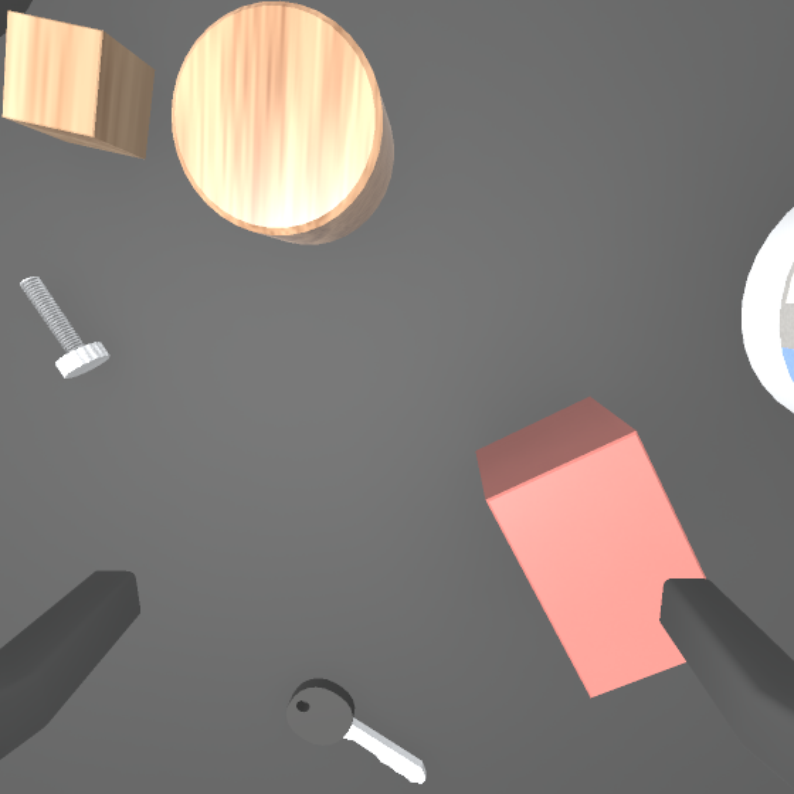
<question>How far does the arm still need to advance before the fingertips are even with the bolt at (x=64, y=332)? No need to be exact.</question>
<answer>4 centimetres</answer>
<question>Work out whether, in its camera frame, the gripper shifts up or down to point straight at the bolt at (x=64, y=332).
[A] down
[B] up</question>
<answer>[B]</answer>
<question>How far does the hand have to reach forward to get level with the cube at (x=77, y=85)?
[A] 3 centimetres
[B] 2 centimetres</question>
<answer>[A]</answer>
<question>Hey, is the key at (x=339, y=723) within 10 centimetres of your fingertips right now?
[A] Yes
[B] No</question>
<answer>[A]</answer>
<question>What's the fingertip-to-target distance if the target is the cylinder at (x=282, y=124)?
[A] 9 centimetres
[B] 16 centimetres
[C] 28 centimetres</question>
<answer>[A]</answer>
